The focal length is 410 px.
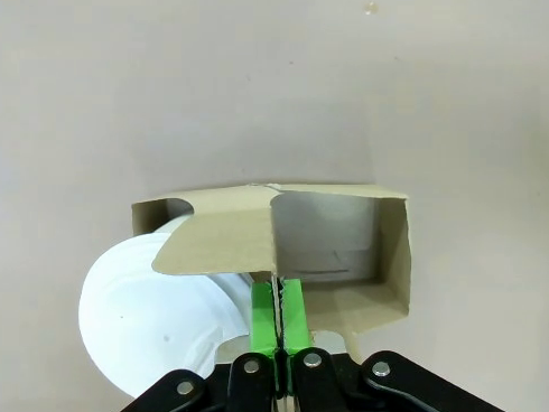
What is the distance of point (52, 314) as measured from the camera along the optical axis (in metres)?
0.35

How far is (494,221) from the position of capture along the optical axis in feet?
1.12

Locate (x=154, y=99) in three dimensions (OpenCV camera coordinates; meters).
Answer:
(-0.102, -0.092, 0.329)

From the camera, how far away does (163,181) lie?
336 mm

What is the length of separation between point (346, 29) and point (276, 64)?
70 mm

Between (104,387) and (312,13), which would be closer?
(312,13)

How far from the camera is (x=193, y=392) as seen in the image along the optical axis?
0.318 ft

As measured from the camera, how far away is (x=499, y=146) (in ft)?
1.10

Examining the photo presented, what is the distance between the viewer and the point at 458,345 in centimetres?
35.3

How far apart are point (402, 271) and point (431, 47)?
0.20 m

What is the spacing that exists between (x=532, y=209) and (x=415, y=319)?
6.22 inches

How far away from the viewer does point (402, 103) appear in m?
0.33

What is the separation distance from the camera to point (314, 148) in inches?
13.17

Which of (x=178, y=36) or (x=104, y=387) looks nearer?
(x=178, y=36)

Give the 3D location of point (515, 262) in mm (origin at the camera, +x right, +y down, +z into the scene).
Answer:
(236, 54, 346)

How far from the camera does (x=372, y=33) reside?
325mm

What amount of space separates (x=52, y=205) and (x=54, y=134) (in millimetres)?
65

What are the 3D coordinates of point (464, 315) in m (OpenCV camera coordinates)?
(0.182, 0.103, 0.350)

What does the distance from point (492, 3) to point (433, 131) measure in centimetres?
15.1

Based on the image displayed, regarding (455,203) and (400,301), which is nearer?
(400,301)

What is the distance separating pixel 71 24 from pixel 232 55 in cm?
16.0
